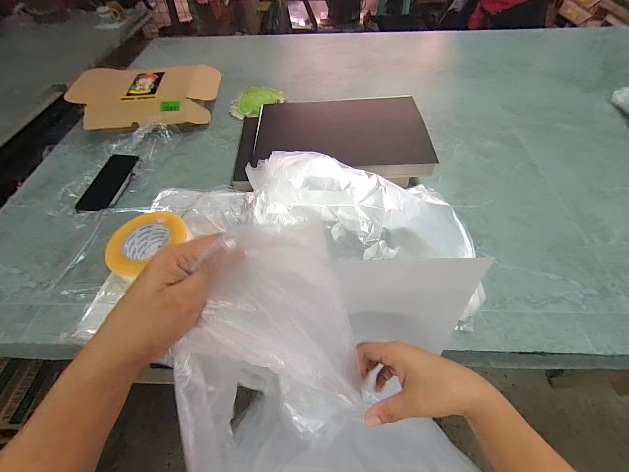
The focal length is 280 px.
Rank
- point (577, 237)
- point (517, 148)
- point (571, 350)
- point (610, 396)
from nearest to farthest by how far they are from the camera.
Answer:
point (571, 350) → point (577, 237) → point (517, 148) → point (610, 396)

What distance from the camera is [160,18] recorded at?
207.2cm

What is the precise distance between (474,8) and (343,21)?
116.3 cm

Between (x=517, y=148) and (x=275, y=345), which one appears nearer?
(x=275, y=345)

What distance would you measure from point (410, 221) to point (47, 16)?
2633 millimetres

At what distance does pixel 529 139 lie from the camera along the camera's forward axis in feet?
2.28

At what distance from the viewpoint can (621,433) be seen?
3.676ft

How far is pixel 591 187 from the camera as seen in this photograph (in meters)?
0.59

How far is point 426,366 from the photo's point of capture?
260 mm

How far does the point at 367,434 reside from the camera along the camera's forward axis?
39.5 centimetres

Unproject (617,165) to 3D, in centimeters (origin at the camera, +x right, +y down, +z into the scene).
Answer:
(68.7, -15.9, 62.5)

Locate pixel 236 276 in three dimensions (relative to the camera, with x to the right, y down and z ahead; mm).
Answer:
(-60, 30, 209)

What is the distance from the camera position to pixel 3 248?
56.7 cm

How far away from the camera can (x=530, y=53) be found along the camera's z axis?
3.255 feet

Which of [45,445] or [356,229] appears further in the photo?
[356,229]

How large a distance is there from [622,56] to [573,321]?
1095mm

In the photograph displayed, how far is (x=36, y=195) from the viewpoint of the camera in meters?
0.65

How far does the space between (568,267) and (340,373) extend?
1.578ft

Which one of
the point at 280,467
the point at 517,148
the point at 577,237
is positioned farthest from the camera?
the point at 517,148

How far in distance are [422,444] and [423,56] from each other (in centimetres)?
114.8

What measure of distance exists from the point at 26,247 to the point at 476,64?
139.0 cm

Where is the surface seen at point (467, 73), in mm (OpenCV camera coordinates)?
(511, -542, 924)

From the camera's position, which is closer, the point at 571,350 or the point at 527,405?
the point at 571,350
